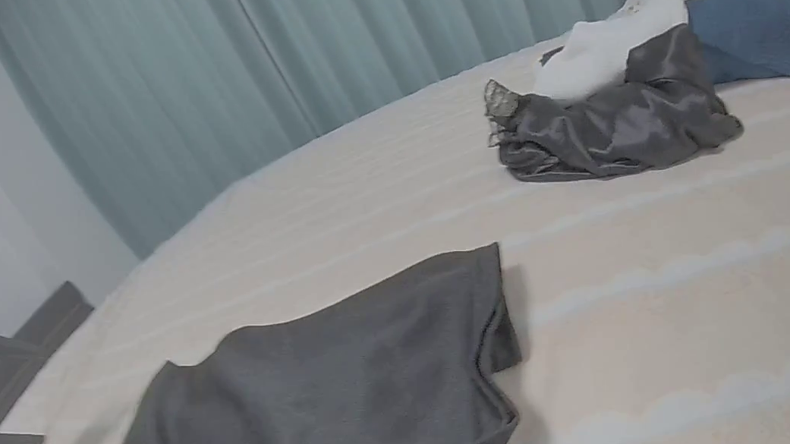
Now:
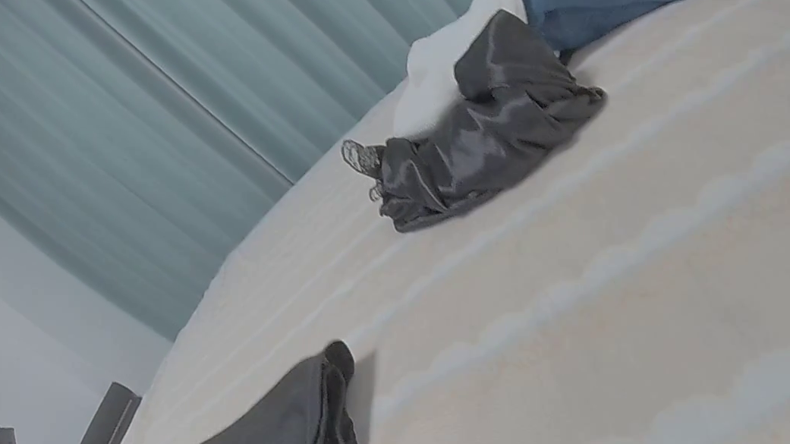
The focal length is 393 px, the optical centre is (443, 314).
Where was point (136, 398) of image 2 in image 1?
[86, 303]
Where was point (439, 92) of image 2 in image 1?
[600, 70]
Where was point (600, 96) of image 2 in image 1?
[739, 124]
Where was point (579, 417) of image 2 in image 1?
[785, 333]
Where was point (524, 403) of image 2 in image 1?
[729, 320]
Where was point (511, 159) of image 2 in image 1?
[671, 143]
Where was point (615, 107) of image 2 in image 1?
[750, 136]
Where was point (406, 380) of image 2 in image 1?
[572, 294]
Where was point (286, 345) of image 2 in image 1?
[358, 256]
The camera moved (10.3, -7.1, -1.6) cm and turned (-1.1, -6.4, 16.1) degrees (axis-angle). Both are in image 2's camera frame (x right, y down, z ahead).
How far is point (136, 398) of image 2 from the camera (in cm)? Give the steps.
Same point in image 1: (86, 303)
Lens distortion: too large to triangulate
Depth by eye ~ 204.9 cm
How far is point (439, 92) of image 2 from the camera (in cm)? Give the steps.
Same point in image 1: (600, 70)
Lens distortion: too large to triangulate
Depth by eye ~ 28.9 cm
